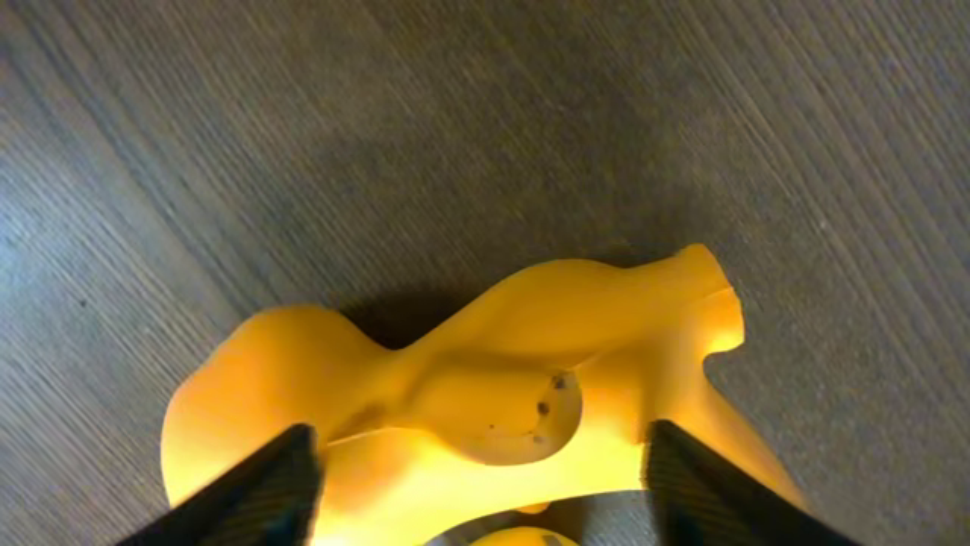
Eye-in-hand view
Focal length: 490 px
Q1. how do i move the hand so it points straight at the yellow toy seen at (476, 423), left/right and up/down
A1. 0.0 in left and 0.3 in up

